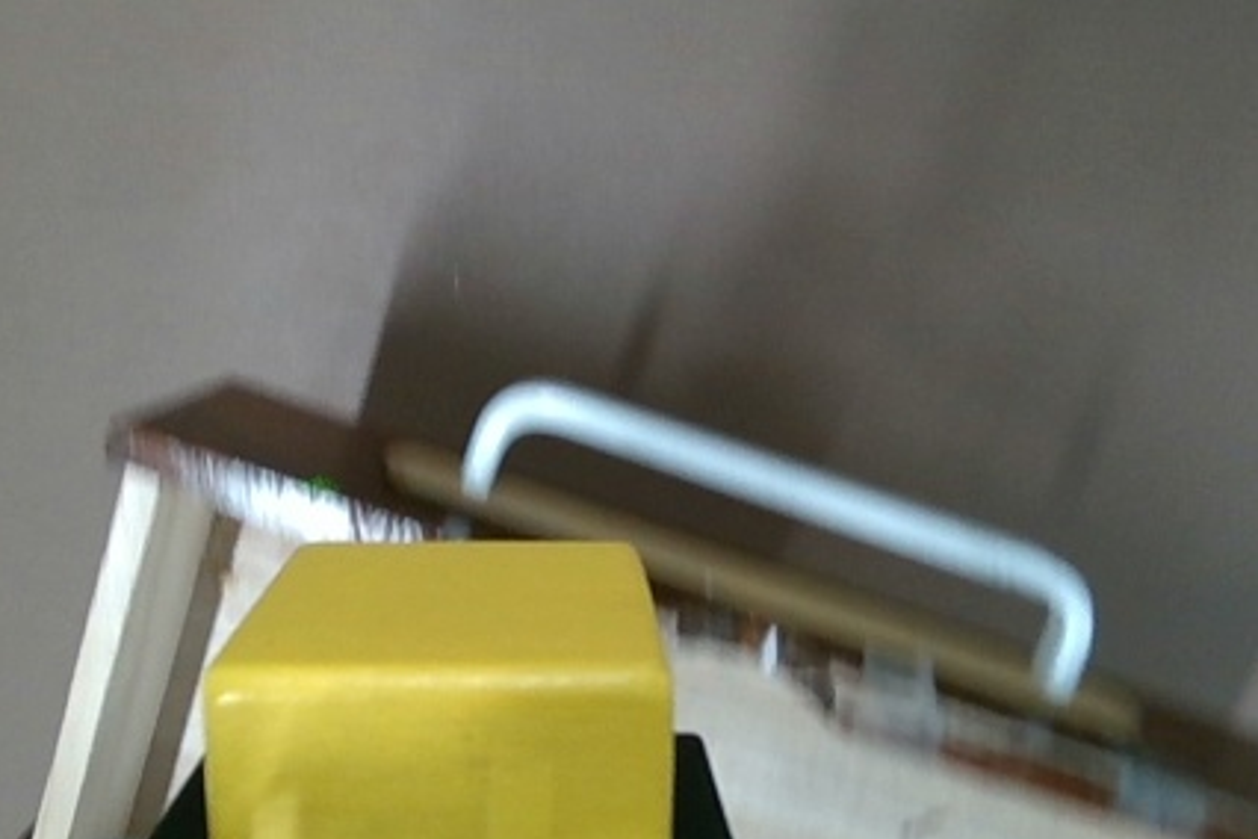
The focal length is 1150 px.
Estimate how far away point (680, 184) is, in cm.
41.8
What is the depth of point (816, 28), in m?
0.401
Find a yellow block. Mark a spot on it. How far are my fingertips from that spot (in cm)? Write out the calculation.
Where the fingertips would meet: at (466, 796), depth ≈ 16.4 cm
Yellow block: at (441, 805), depth ≈ 13.0 cm
Forward = object depth - fingertip depth = 13.0 - 16.4 = -3.4 cm
Right of the fingertips ≈ -0.1 cm
Down from the fingertips ≈ -1.1 cm
Total distance = √(forward² + right² + down²) = √((-3.4)² + (-0.1)² + (-1.1)²) = 3.6 cm
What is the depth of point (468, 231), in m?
0.431
